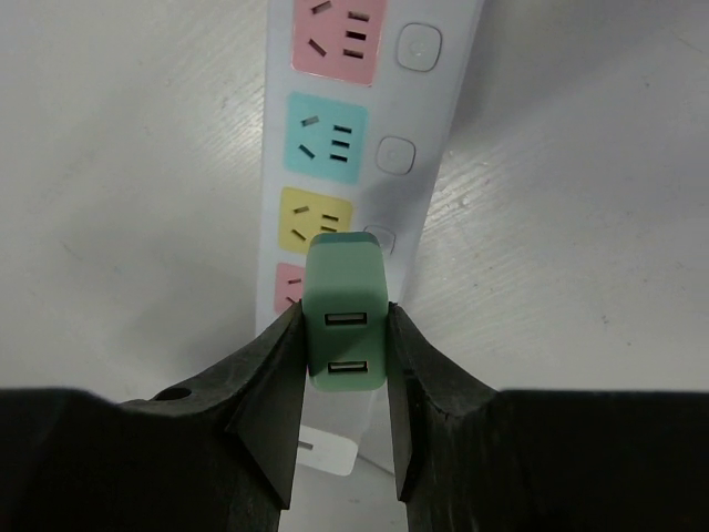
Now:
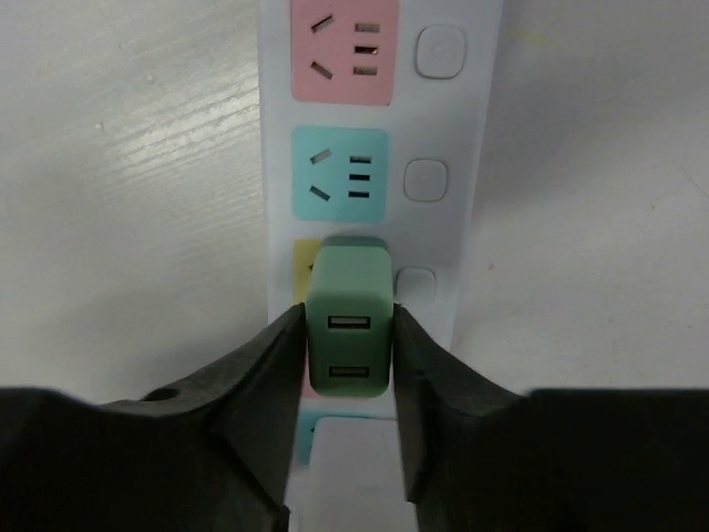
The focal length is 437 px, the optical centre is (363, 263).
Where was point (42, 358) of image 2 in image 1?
[158, 314]
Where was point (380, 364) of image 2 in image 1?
moved
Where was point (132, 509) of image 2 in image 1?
on the gripper
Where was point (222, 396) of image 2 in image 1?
on the gripper
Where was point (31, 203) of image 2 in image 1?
[119, 199]
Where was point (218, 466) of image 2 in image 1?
on the gripper
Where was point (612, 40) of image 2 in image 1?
out of view
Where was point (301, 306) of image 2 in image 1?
on the gripper
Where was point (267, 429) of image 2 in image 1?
on the gripper
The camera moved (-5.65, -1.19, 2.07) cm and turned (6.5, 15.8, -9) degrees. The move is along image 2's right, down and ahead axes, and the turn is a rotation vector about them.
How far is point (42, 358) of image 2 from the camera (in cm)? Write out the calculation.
Same point in image 1: (158, 314)
Lens distortion: small
Without the rotation = (158, 314) rotated by (-6.5, -15.8, 9) degrees = (-33, 330)
Disparity in x = -33 - 42 = -75 px
Pixels from centre = -33 - 363 = -396 px
Depth = (focal length × move right - pixels from centre × move ahead) / disparity = (437 × (-5.65) - (-396) × 2.07) / (-75) = (-2469.05 - (-819.72)) / (-75) = -1649.33 / (-75) = 22.0 cm
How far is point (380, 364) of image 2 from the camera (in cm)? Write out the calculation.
Same point in image 1: it moved, so can't triangulate
Estimated depth ≈ 13.8 cm
